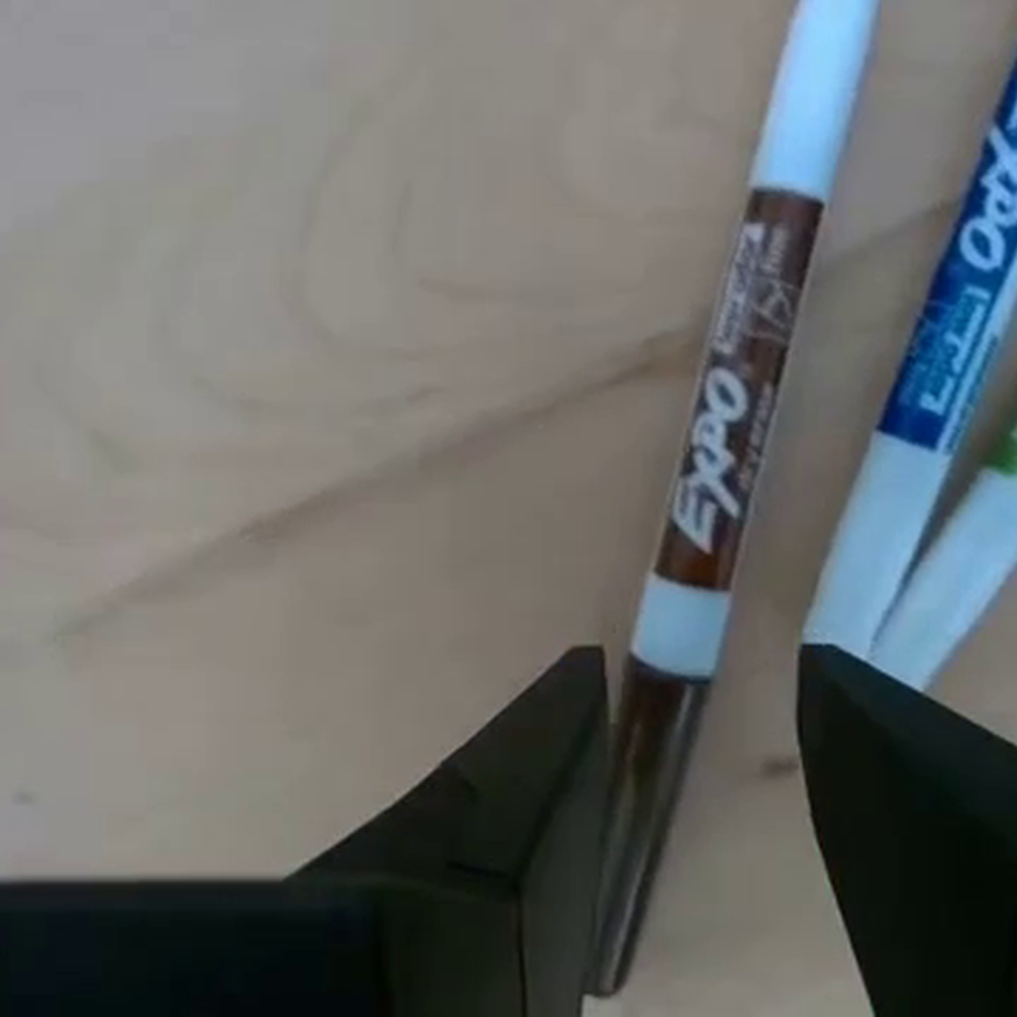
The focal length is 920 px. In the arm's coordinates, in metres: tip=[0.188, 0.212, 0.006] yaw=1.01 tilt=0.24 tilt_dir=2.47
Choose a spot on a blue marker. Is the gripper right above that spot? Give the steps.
Blue marker: pixel (1004, 221)
Where the gripper would land: (691, 676)
Offset right in the picture ≈ 0.034 m
Offset up in the picture ≈ 0.052 m
Picture right, in the arm's axes = (cos(yaw), sin(yaw)) = (cos(1.01), sin(1.01)) = (0.532, 0.847)
Picture up, in the arm's axes = (-sin(yaw), cos(yaw)) = (-0.847, 0.532)
Move = offset right × picture right + offset up × picture up = 0.034 × (0.532, 0.847) + 0.052 × (-0.847, 0.532) = (-0.026, 0.056) m
Target = tip + move = (0.188, 0.212) + (-0.026, 0.056) = (0.162, 0.268) m
Length of the move = √((-0.026)² + 0.056²) = 0.062 m
Lined up (within 0.02 m)? 0.062 ≥ 0.02, so no
